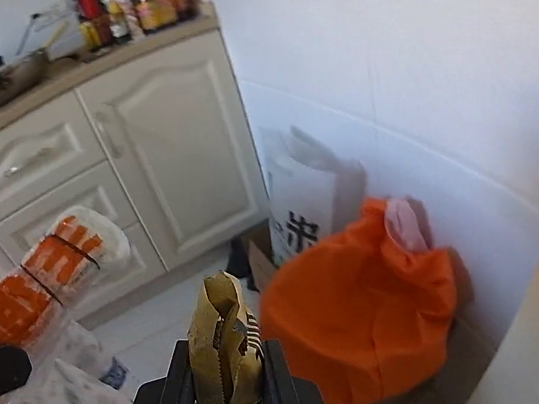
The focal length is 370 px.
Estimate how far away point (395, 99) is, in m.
0.46
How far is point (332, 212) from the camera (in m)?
0.66
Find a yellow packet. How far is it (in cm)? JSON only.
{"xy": [229, 372], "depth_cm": 10.0}
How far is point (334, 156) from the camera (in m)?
0.70
